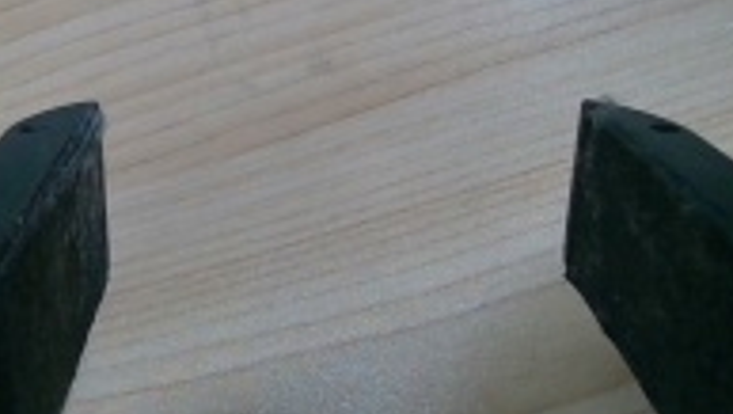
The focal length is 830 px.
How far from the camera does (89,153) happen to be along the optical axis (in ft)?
0.308

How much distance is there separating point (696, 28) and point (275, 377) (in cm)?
11.5

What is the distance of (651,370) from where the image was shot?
0.094 m

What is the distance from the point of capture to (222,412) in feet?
0.446

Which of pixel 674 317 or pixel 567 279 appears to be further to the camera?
pixel 567 279

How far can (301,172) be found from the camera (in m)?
0.161

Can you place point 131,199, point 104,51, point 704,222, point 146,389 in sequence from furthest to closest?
point 104,51
point 131,199
point 146,389
point 704,222

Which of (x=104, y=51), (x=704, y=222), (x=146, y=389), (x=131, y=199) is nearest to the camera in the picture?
(x=704, y=222)

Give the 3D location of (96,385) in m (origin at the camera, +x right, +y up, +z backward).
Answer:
(-0.046, -0.030, -0.138)

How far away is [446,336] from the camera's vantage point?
0.469ft

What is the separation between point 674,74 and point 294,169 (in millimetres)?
79

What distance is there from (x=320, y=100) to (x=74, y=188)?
3.52 inches

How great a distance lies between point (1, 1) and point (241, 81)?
0.226 feet

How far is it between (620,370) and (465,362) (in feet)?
0.079

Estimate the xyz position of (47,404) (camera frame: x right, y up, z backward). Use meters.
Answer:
(-0.032, -0.020, -0.080)

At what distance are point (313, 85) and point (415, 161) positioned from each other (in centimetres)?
2.9

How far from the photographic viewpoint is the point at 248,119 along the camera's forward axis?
0.554ft

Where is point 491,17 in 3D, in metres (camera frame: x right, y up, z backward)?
(0.027, 0.042, -0.184)

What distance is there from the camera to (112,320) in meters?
0.144

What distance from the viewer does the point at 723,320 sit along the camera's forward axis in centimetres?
8.0

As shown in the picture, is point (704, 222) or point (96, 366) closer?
point (704, 222)

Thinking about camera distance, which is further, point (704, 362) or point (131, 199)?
point (131, 199)

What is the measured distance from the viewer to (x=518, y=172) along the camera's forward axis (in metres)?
0.161
